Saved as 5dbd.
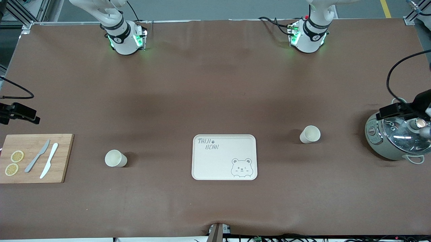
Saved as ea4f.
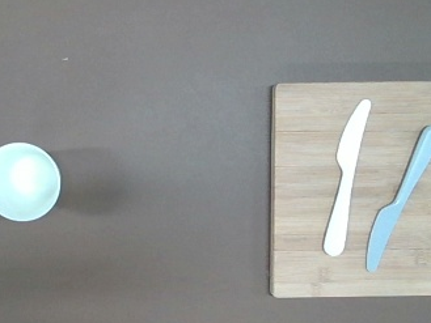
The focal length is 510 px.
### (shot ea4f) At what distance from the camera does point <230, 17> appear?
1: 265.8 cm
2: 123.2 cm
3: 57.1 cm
3

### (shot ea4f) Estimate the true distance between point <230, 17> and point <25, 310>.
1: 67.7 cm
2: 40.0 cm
2

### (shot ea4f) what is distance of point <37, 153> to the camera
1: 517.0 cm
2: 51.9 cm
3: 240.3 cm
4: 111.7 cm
2

